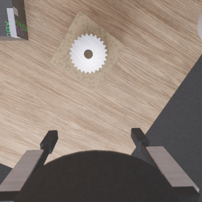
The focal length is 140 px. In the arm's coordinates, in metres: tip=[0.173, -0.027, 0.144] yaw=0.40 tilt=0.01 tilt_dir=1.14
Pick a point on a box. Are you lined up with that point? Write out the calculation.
Box: at (72, 34)
Spot straight below the gripper: (93, 100)
Offset right in the image: about -0.029 m
Offset up in the image: about 0.120 m
Image right, in the arm's axes = (cos(yaw), sin(yaw)) = (cos(0.40), sin(0.40)) = (0.921, 0.389)
Image up, in the arm's axes = (-sin(yaw), cos(yaw)) = (-0.389, 0.921)
Move = offset right * image right + offset up * image up = -0.029 * (0.921, 0.389) + 0.120 * (-0.389, 0.921) = (-0.073, 0.099) m
Goal = tip + move = (0.173, -0.027) + (-0.073, 0.099) = (0.100, 0.072) m
Length of the move = sqrt((-0.073)^2 + 0.099^2) = 0.123 m
Lined up (within 0.02 m)? 0.123 >= 0.02, so no
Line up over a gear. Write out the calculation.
Gear: at (85, 45)
Spot straight below the gripper: (93, 100)
Offset right in the image: about -0.008 m
Offset up in the image: about 0.101 m
Image right, in the arm's axes = (cos(yaw), sin(yaw)) = (cos(0.40), sin(0.40)) = (0.921, 0.389)
Image up, in the arm's axes = (-sin(yaw), cos(yaw)) = (-0.389, 0.921)
Move = offset right * image right + offset up * image up = -0.008 * (0.921, 0.389) + 0.101 * (-0.389, 0.921) = (-0.047, 0.090) m
Goal = tip + move = (0.173, -0.027) + (-0.047, 0.090) = (0.126, 0.063) m
Length of the move = sqrt((-0.047)^2 + 0.090^2) = 0.102 m
Lined up before moving (within 0.02 m)? 0.102 >= 0.02, so no
